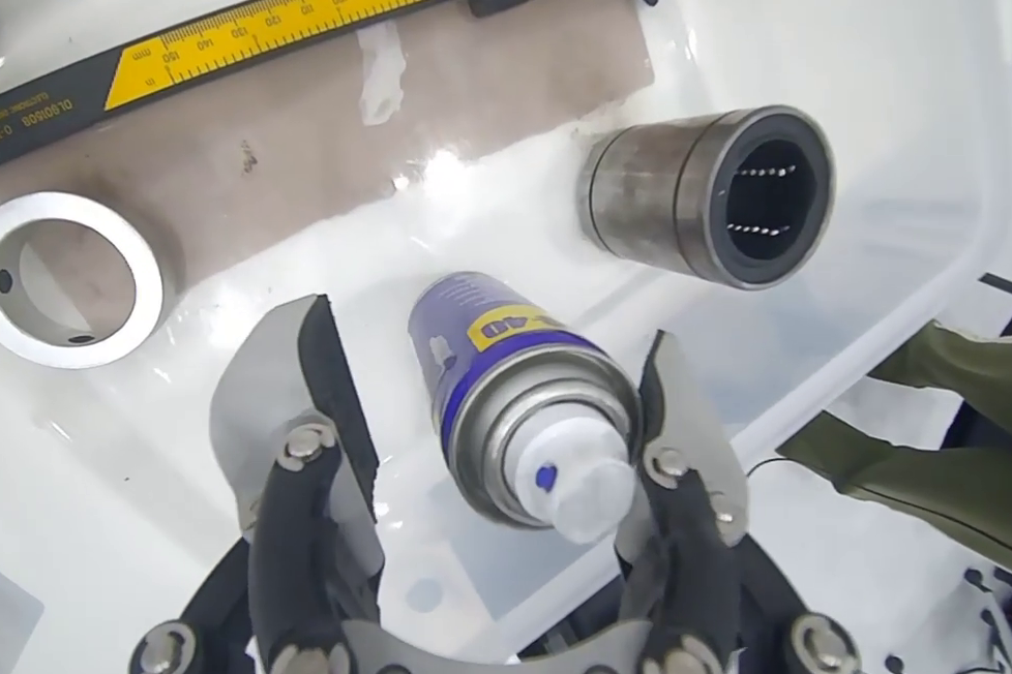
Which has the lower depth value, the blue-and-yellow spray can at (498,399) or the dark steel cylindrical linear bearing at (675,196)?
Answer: The blue-and-yellow spray can.
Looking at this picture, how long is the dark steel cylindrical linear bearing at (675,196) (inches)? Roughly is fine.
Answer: 3 inches.
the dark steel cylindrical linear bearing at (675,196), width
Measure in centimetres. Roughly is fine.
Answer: 5 centimetres.
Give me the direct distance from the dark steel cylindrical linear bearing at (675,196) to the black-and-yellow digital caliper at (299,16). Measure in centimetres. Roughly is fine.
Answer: 12 centimetres.
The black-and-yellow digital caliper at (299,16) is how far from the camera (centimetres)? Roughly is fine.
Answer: 14 centimetres.
